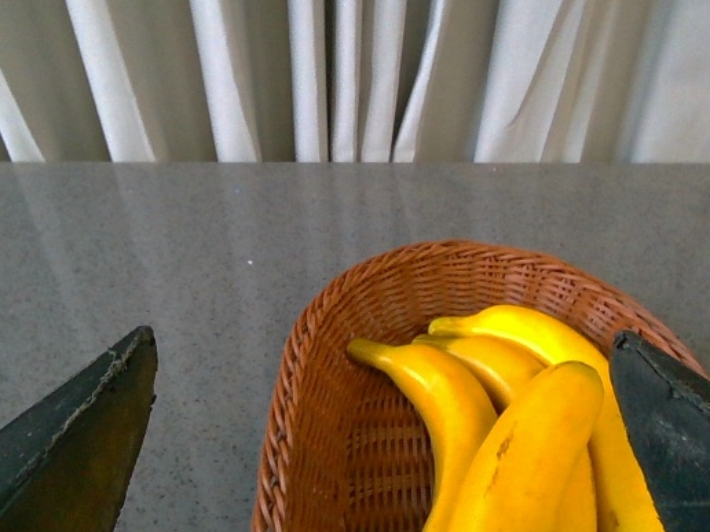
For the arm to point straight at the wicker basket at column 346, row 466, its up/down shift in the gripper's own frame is 21cm down.
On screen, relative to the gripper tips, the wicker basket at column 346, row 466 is lower.
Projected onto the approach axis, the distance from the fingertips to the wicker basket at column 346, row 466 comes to 13cm.
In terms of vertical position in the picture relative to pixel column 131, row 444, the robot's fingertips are further up.
